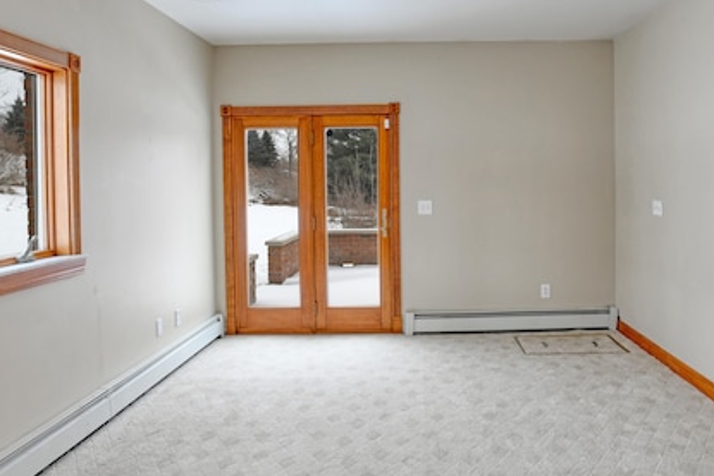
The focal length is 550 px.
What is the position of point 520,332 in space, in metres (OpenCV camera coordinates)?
(1.49, 0.85, 4.95)

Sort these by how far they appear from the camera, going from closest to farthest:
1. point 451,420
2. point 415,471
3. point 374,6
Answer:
point 415,471, point 451,420, point 374,6

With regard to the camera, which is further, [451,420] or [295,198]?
[295,198]

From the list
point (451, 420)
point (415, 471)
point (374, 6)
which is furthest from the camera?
point (374, 6)

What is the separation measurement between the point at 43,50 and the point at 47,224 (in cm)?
93

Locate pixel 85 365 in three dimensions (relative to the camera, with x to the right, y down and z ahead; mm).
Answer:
(-1505, 704, 3412)

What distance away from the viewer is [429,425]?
322cm

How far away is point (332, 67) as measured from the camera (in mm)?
4996

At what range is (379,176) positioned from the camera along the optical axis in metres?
5.08

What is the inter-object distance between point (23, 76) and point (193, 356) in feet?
8.14

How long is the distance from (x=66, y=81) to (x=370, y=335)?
312cm

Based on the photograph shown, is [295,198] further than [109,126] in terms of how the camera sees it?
Yes

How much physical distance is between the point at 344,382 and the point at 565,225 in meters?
2.44

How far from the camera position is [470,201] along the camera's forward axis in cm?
497

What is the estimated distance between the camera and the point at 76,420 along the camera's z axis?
3265 mm

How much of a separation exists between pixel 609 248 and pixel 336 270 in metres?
2.54

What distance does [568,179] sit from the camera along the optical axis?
4.85m

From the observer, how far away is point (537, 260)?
4.94 metres

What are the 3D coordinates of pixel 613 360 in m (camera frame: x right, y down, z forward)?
(1.96, 0.93, 4.10)

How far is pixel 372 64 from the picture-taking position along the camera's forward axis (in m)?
4.96

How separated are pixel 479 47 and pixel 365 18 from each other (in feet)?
4.04

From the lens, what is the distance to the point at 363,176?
16.7ft
